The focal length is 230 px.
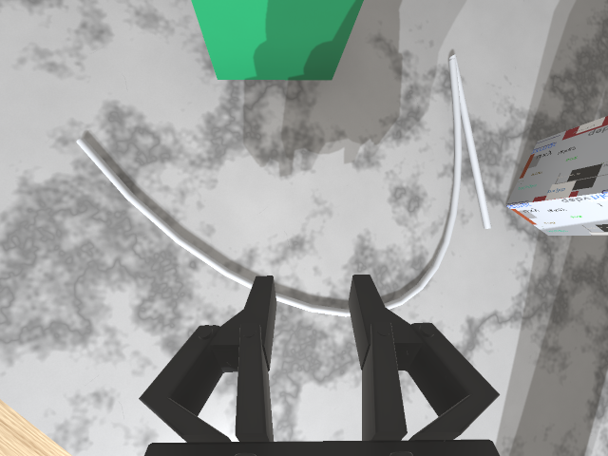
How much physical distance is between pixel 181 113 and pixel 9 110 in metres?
0.101

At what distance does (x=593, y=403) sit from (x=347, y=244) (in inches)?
10.22

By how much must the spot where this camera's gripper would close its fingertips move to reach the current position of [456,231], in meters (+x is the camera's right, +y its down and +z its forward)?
(0.119, -0.027, 0.078)

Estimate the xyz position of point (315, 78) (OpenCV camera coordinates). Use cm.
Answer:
(0.9, -11.1, 17.1)

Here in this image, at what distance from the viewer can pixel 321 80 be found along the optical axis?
0.174 metres

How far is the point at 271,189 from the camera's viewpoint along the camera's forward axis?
0.165 m

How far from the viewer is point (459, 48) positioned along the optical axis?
0.193 meters

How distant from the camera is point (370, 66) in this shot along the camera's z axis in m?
0.180

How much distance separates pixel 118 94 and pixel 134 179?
57 millimetres

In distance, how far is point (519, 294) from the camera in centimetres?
19.2

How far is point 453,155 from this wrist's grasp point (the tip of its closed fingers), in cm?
16.8

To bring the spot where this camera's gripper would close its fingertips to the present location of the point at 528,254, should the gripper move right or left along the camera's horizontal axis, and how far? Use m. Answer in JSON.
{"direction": "right", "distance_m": 0.186}

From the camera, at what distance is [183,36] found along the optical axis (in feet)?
0.526

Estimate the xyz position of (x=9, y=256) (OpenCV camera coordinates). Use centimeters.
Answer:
(-17.9, 1.7, 14.0)

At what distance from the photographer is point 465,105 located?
186mm

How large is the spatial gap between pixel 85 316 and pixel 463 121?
0.306 m

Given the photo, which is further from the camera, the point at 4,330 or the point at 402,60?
the point at 402,60

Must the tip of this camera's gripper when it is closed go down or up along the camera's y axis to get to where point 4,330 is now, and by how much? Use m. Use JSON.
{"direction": "down", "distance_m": 0.032}

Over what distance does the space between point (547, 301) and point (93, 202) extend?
1.164ft

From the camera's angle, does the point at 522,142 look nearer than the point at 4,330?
No

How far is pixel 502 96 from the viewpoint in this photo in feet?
0.648

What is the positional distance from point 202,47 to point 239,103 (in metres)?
0.046

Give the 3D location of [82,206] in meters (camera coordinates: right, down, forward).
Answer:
(-0.141, -0.014, 0.147)

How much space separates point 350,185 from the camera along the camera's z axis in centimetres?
17.4
